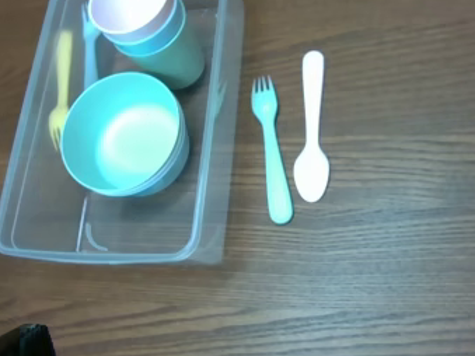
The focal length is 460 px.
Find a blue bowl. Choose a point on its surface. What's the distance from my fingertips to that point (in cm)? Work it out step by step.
Where the fingertips would meet: at (261, 351), depth ≈ 9.5 cm
Blue bowl: at (124, 135), depth ≈ 47.4 cm
Ahead = object depth − fingertip depth = 47.4 − 9.5 = 37.9 cm
Right of the fingertips ≈ -14.4 cm
Down from the fingertips ≈ -8.6 cm
Straight-line distance = √(ahead² + right² + down²) = √(37.9² + (-14.4)² + (-8.6)²) = 41.4 cm
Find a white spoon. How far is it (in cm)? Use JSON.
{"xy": [311, 164], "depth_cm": 43.0}
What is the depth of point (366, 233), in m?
0.403
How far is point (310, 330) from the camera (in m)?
0.388
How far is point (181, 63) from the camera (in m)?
0.446
